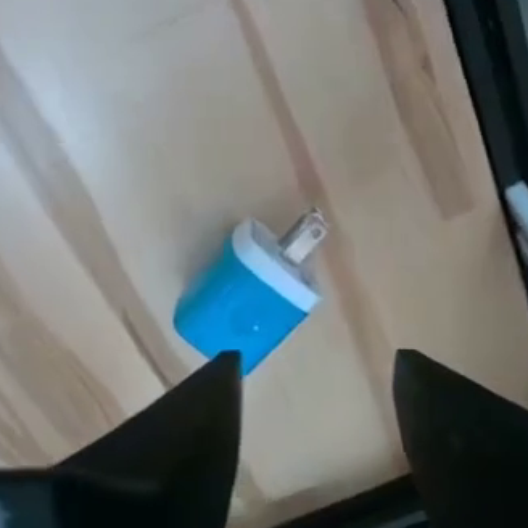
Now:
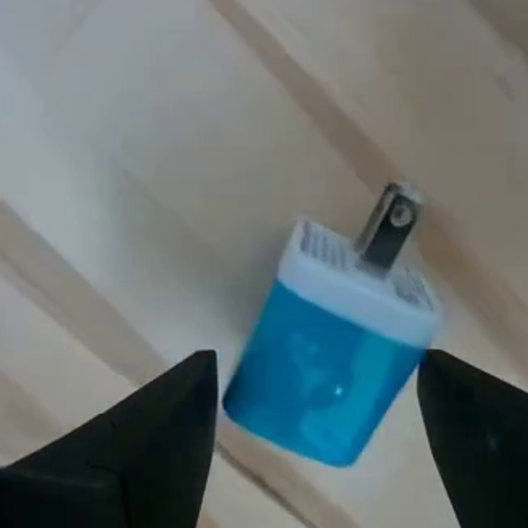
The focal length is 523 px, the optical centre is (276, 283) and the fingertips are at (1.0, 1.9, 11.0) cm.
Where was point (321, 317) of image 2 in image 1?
[254, 281]
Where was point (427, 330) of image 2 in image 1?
[314, 303]
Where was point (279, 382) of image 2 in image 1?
[216, 314]
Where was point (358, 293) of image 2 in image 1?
[279, 272]
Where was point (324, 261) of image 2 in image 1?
[262, 247]
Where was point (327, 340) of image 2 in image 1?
[255, 296]
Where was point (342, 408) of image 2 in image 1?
[253, 337]
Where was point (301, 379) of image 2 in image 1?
[231, 315]
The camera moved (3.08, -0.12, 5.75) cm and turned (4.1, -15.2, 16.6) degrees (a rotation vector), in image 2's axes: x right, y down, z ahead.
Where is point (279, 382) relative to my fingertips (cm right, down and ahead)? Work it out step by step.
In image 1: (216, 314)
Lens distortion: small
With the camera's turn undone = (216, 314) rotated by (-4.1, 15.2, -16.6) degrees = (371, 348)
Parallax in x = 371 - 279 = 92 px
Pixels from centre = 371 - 276 = 95 px
Depth = (focal length * move right - pixels from centre * move ahead) / parallax = (523 * 3.08 - 95 * 5.75) / 92 = (1610.84 - 546.25) / 92 = 1064.59 / 92 = 11.6 cm
Right of the camera = (x - centre x) * depth / focal length = (279 - 276) * 11.6 / 523 = 0.1 cm
Down from the camera = (y - centre y) * depth / focal length = (382 - 283) * 11.6 / 523 = 2.2 cm
Offset = (right, down, depth) - fingertips = (0.1, 2.2, 11.6) - (1.0, 1.9, 11.0) = (-0.9, 0.3, 0.6) cm
Between the fingers? yes
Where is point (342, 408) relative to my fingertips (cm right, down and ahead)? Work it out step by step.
In image 1: (253, 337)
Lens distortion: small
With the camera's turn undone = (253, 337) rotated by (-4.1, 15.2, -16.6) degrees = (415, 361)
Parallax in x = 415 - 342 = 73 px
Pixels from centre = 415 - 276 = 139 px
Depth = (focal length * move right - pixels from centre * move ahead) / parallax = (523 * 3.08 - 139 * 5.75) / 73 = (1610.84 - 799.25) / 73 = 811.59 / 73 = 11.1 cm
Right of the camera = (x - centre x) * depth / focal length = (342 - 276) * 11.1 / 523 = 1.4 cm
Down from the camera = (y - centre y) * depth / focal length = (408 - 283) * 11.1 / 523 = 2.7 cm
Offset = (right, down, depth) - fingertips = (1.4, 2.7, 11.1) - (1.0, 1.9, 11.0) = (0.4, 0.8, 0.1) cm
Between the fingers? yes
